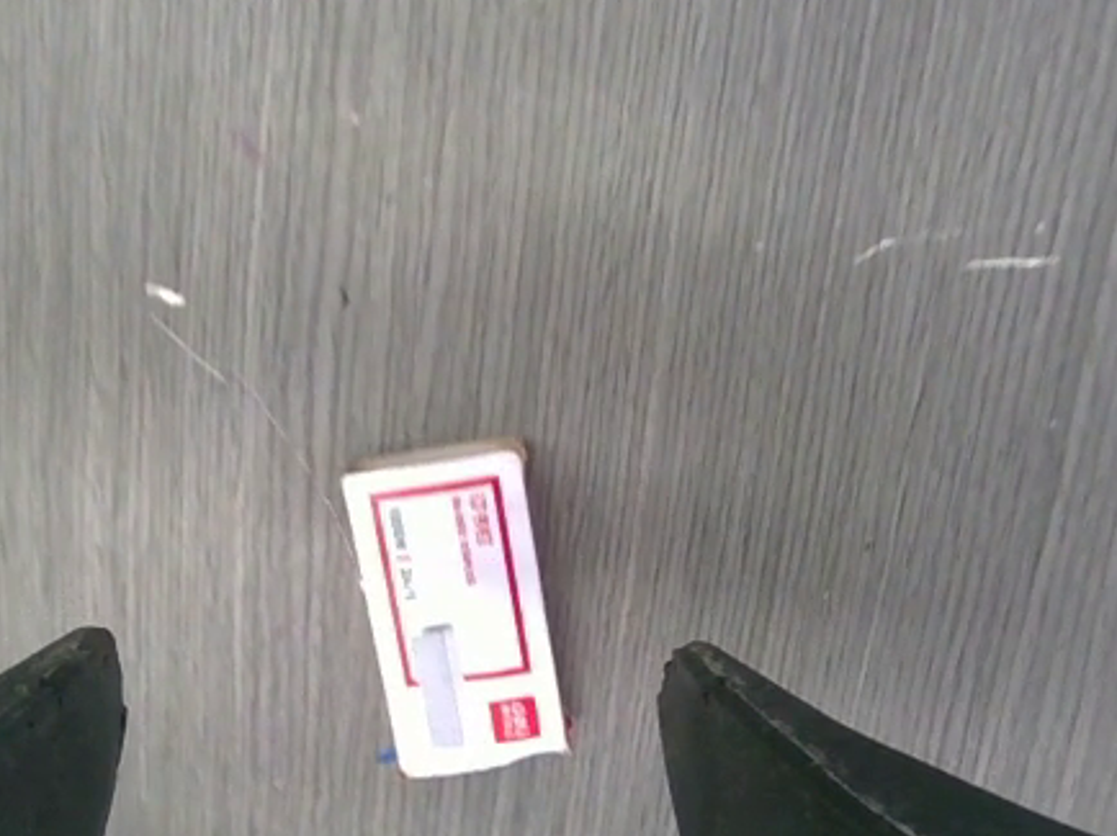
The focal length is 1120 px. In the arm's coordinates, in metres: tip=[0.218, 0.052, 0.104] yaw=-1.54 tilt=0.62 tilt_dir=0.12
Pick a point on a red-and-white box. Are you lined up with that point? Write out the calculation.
Red-and-white box: at (433, 502)
Going straight down, the gripper lands at: (418, 522)
Offset right in the picture ≈ 0.003 m
Offset up in the picture ≈ 0.004 m
Picture right, in the arm's axes = (cos(yaw), sin(yaw)) = (cos(-1.54), sin(-1.54)) = (0.031, -1.000)
Picture up, in the arm's axes = (-sin(yaw), cos(yaw)) = (1.000, 0.031)
Move = offset right * picture right + offset up * picture up = 0.003 * (0.031, -1.000) + 0.004 * (1.000, 0.031) = (0.004, -0.003) m
Goal = tip + move = (0.218, 0.052) + (0.004, -0.003) = (0.222, 0.049) m
Distance to move = sqrt(0.004^2 + (-0.003)^2) = 0.005 m
Lined up (within 0.02 m)? 0.005 < 0.02, so yes
